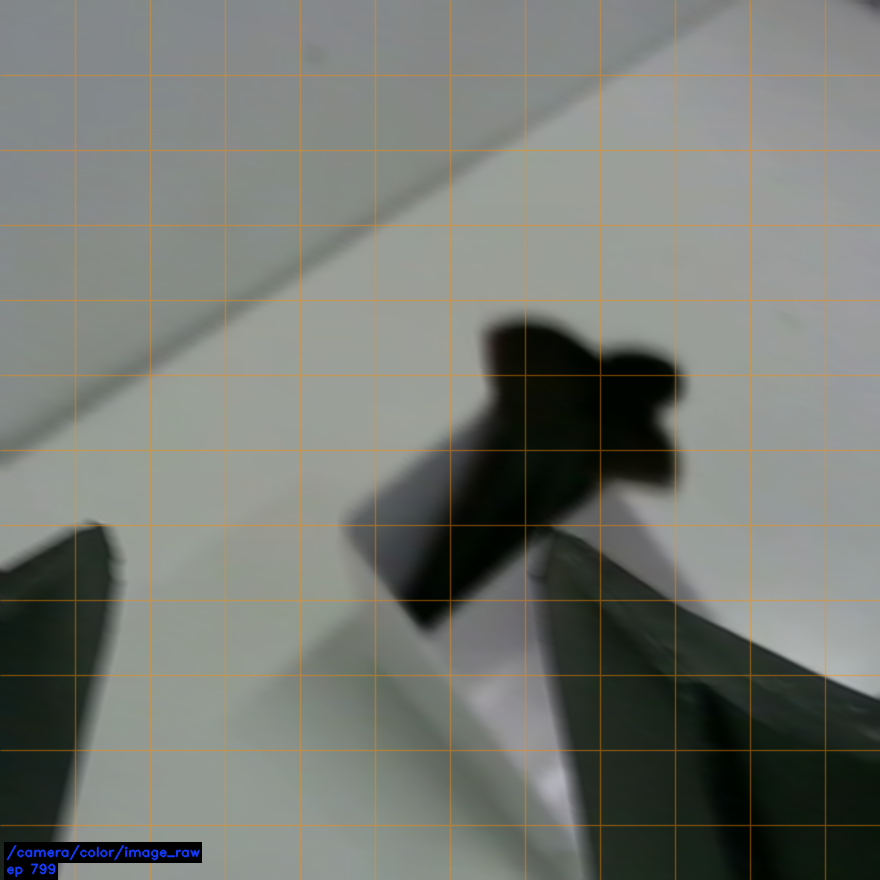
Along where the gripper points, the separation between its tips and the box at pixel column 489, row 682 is 0.102 m.
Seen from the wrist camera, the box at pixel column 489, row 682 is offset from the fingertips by 0.063 m to the right.
